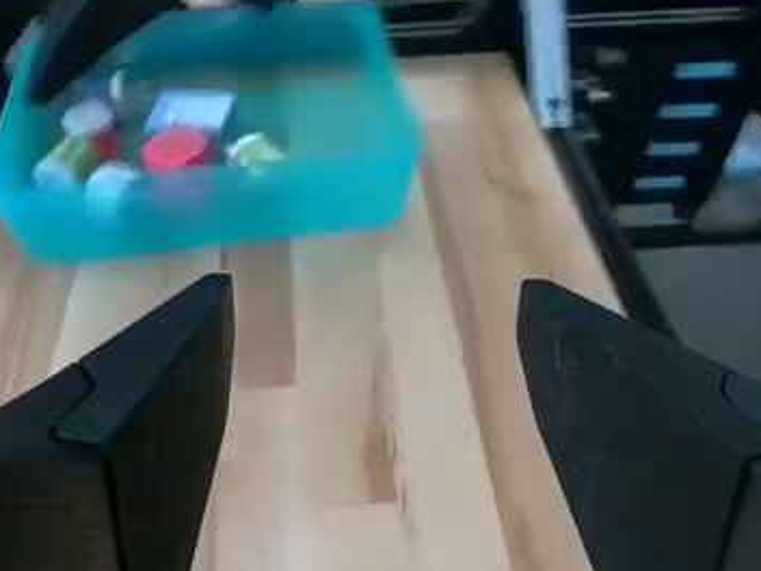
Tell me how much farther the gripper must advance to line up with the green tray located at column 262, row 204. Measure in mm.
294 mm or so.
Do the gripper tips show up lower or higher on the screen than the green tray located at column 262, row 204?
The gripper tips are lower in the picture.
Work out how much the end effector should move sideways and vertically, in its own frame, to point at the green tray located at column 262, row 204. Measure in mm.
To line the gripper up with the green tray located at column 262, row 204 in its own frame, it should move 40 mm to the left and 89 mm down.
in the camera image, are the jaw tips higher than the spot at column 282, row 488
Yes.
